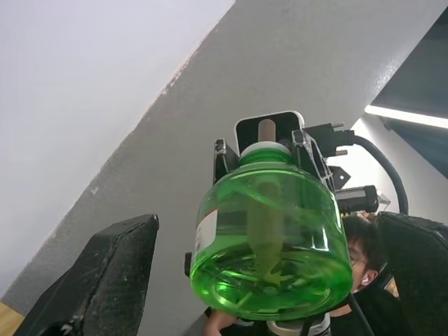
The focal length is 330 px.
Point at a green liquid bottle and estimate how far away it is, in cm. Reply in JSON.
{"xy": [271, 261], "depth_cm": 9.2}
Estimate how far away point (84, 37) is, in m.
0.30
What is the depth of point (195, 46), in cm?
66.8
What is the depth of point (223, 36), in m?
0.68
